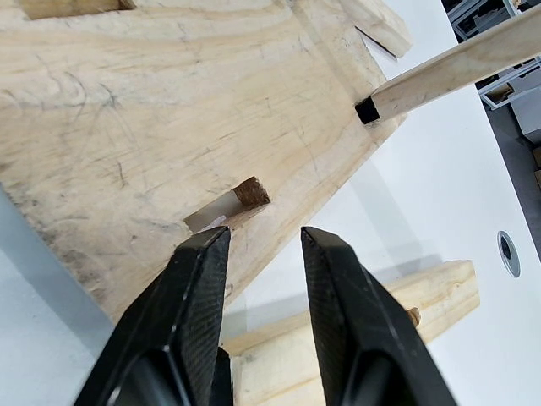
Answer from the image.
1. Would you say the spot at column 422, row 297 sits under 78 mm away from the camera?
no
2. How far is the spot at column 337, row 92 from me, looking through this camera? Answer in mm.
173 mm
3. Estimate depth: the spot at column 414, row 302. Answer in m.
0.160 m
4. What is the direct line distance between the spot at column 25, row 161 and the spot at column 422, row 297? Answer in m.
0.207 m
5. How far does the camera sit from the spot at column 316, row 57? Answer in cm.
17.0 cm
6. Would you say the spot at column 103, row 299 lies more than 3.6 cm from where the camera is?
yes
